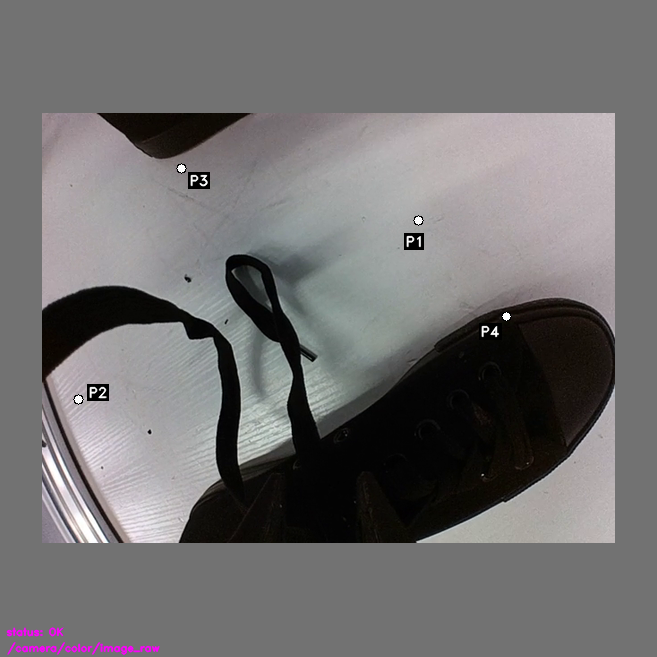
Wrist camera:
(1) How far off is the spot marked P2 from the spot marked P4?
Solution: ~12 inches
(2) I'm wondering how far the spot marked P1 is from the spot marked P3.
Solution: ~6 inches
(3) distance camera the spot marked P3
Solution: ~7 inches
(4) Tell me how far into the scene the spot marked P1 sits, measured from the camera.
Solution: ~6 inches
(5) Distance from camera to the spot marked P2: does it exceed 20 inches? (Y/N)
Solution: N
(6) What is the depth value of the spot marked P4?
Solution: ~5 inches
